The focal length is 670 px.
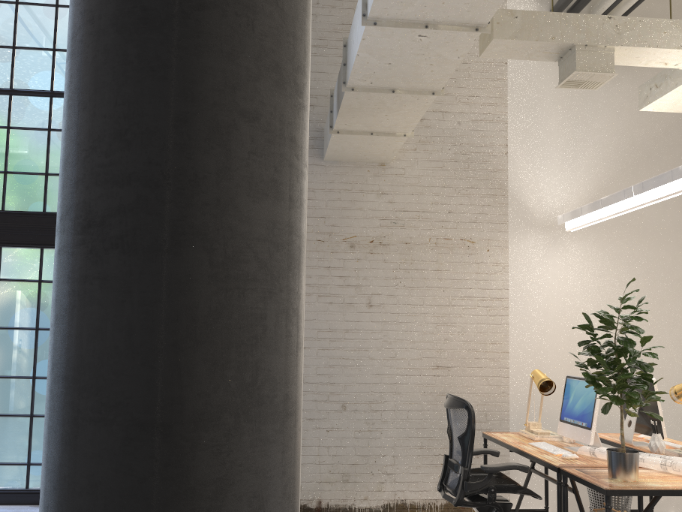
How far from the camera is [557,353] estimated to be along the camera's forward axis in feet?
19.3

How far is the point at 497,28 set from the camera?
368 cm

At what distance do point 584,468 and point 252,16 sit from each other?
3397 millimetres

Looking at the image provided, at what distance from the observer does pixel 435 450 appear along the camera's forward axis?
18.6 ft

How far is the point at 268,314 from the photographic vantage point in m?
1.26

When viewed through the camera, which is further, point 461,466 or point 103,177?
point 461,466

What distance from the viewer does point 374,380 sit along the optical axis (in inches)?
224

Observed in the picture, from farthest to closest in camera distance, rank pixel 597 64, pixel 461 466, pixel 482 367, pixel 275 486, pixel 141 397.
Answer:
1. pixel 482 367
2. pixel 461 466
3. pixel 597 64
4. pixel 275 486
5. pixel 141 397

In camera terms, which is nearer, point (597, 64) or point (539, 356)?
point (597, 64)

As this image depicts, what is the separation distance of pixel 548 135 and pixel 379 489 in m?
3.49

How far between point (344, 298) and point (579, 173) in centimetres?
244

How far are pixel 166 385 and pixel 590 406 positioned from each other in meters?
3.76

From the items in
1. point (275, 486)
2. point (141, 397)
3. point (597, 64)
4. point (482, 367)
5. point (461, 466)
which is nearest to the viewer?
point (141, 397)

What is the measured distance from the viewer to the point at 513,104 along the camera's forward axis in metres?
6.12

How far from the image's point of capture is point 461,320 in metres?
5.84

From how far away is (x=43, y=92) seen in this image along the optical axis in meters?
5.98

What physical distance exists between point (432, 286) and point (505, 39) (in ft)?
8.55

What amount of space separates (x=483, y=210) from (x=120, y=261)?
5.09 meters

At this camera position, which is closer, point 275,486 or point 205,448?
point 205,448

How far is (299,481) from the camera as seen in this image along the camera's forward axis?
1377 mm

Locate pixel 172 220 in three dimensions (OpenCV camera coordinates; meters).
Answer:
(-0.30, -0.06, 1.19)

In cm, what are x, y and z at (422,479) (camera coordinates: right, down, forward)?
(70, 190, 564)

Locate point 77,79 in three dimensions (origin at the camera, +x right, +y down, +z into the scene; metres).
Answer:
(-0.51, -0.34, 1.29)
